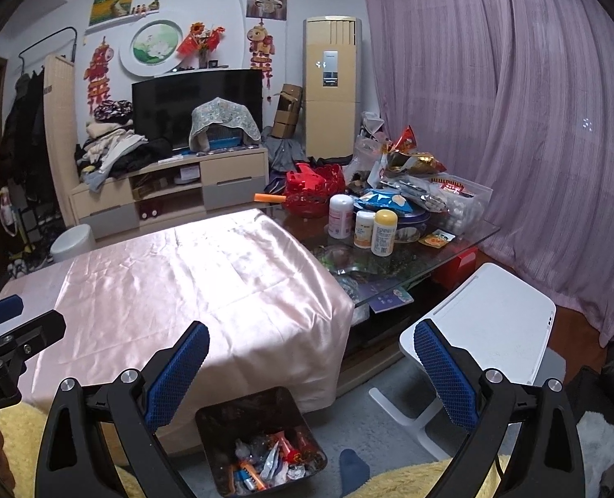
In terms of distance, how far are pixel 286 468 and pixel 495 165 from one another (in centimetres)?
175.2

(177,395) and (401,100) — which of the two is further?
(401,100)

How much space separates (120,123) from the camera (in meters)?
1.346

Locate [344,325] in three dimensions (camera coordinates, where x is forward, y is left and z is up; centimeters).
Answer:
(42.4, -6.6, -13.3)

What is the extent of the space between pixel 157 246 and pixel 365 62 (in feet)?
7.436

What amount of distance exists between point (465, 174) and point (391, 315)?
4.534 feet

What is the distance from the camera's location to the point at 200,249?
1.953 feet

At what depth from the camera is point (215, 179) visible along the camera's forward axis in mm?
1650

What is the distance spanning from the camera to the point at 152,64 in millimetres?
1363

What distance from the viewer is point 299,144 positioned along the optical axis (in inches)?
83.11

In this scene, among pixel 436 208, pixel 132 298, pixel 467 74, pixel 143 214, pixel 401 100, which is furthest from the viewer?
pixel 401 100

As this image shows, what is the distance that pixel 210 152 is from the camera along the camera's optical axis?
1.600m

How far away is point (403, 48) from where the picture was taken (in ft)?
4.815

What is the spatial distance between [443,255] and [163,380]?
2.154ft

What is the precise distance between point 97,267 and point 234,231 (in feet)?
1.346

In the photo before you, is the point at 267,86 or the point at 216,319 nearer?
the point at 216,319

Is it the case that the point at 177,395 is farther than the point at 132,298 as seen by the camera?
No

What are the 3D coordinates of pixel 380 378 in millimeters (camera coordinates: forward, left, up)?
(681, -225, -397)

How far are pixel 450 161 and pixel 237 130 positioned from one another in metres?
1.555

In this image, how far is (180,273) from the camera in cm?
50.5

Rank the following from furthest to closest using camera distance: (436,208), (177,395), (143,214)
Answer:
(143,214) → (436,208) → (177,395)

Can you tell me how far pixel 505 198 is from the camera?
47.55 inches

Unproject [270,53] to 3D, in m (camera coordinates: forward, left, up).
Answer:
(1.808, 0.340, 1.802)
